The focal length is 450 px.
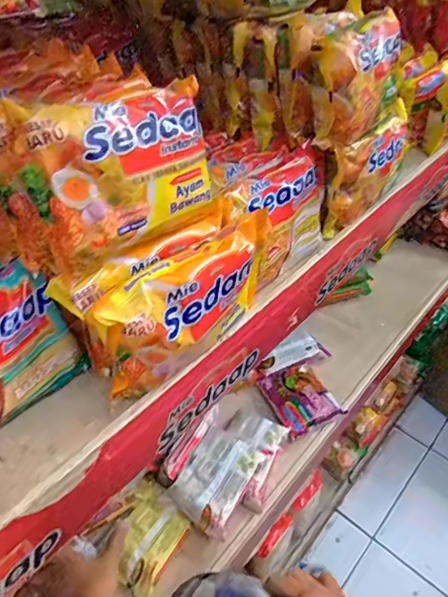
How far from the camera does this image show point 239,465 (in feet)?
2.17

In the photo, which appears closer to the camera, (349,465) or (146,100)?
(146,100)

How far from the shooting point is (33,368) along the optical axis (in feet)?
1.10

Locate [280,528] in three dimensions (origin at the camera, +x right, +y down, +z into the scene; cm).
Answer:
(11.2, 45.8, 92.2)

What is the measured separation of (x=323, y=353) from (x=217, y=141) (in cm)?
51.8

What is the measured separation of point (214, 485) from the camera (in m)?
0.64

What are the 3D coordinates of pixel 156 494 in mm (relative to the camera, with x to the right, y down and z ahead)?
(-97, 284, 673)

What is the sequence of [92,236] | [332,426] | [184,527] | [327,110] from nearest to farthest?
[92,236]
[327,110]
[184,527]
[332,426]

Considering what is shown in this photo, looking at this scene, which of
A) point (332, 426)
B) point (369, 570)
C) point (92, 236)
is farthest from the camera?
point (369, 570)

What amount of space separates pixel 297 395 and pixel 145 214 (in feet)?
1.82

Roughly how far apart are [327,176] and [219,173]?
11.2 centimetres

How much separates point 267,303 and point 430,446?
1.09 m

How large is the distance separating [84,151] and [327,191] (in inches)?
10.39

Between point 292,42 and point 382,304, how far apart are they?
2.653ft

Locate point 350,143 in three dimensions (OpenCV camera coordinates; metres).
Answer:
(0.118, -0.145, 0.419)

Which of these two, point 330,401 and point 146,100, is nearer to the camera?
point 146,100

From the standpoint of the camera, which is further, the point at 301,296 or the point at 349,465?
the point at 349,465

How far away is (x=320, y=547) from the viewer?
3.688 feet

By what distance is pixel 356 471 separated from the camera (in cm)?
112.0

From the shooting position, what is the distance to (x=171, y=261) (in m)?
0.31

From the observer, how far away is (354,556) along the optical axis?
1.08 meters

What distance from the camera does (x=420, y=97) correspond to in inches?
22.39

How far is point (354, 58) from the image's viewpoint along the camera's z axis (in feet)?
1.25
